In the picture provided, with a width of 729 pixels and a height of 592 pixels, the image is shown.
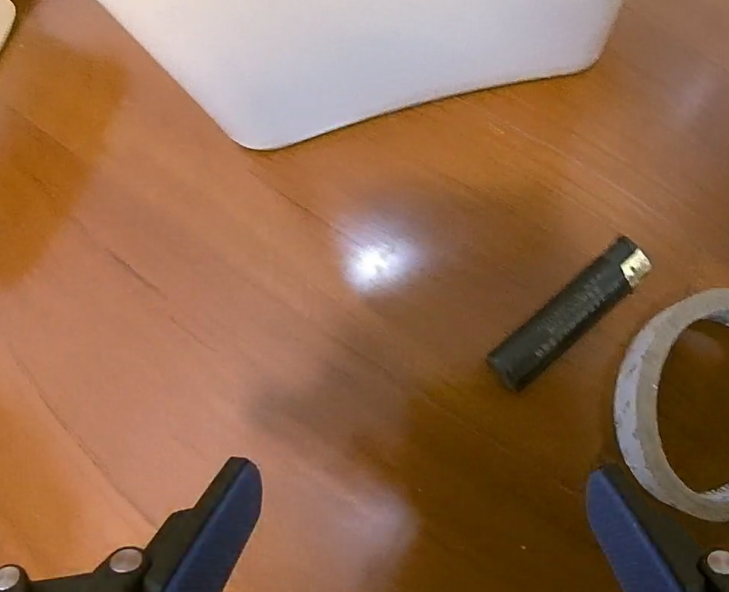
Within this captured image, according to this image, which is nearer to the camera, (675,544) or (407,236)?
(675,544)

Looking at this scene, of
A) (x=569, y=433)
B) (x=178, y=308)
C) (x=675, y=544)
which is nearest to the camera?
(x=675, y=544)

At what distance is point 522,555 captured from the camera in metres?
0.131

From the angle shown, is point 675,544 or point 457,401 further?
point 457,401

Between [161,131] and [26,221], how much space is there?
0.096 meters

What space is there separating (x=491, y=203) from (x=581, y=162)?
1.60 inches

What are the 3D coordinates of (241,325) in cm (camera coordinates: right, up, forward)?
(-4.4, -1.0, 16.2)

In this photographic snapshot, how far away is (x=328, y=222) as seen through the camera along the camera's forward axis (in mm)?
167

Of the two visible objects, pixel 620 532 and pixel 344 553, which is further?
pixel 344 553

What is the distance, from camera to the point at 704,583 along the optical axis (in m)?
0.054

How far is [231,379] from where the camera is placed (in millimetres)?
158

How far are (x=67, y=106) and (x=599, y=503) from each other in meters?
0.310

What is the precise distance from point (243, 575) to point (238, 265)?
0.370 ft

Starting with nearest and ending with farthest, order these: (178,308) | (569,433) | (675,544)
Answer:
(675,544) → (569,433) → (178,308)

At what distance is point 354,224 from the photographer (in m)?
0.165

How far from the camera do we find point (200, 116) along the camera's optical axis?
0.626ft

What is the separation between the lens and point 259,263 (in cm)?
16.7

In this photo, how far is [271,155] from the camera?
0.587 ft

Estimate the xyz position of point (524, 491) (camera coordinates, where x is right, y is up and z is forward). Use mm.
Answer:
(52, -64, 136)

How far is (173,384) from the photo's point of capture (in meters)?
0.161

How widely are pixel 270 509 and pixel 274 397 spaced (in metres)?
0.039

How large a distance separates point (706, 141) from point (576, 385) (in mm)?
125

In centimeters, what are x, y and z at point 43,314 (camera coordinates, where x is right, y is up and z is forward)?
(-15.4, -0.5, 18.4)
